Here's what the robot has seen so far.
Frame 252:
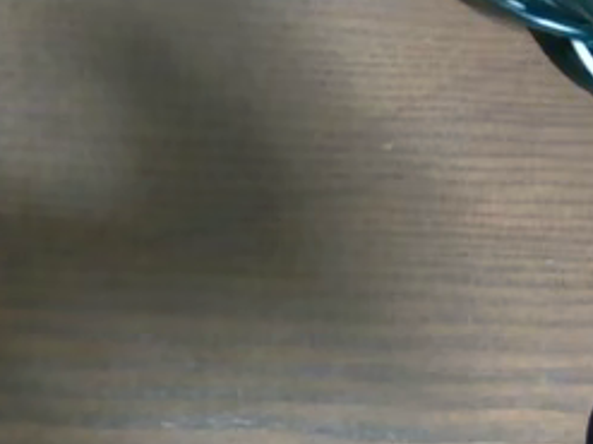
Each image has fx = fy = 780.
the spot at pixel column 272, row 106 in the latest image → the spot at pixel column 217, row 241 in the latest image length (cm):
4
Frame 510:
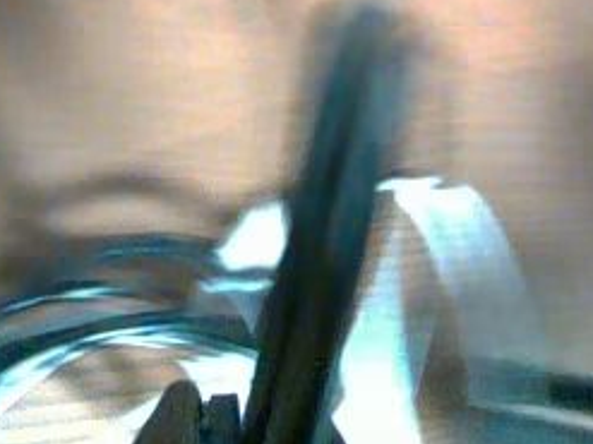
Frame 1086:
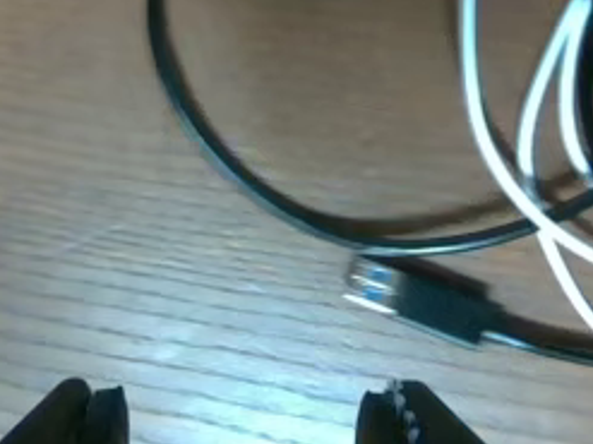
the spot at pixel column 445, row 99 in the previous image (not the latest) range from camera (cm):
26
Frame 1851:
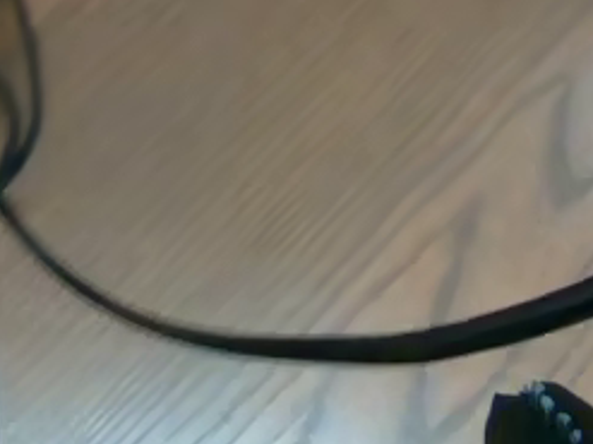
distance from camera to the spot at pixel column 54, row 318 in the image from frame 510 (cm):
17
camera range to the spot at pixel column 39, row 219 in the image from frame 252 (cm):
21
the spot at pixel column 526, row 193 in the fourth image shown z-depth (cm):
38
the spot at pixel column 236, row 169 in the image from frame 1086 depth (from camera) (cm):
22
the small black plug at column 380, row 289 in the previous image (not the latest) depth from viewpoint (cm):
23
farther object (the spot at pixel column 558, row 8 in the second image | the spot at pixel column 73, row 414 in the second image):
spot at pixel column 558, row 8 in the second image
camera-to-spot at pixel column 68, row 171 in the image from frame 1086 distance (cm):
22
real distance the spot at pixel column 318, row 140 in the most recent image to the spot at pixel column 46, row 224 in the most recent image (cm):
12
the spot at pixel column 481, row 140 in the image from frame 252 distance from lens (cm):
24
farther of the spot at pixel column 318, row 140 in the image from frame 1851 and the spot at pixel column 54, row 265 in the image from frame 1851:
spot at pixel column 318, row 140 in the image from frame 1851
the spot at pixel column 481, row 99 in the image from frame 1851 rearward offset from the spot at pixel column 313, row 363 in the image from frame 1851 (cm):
5
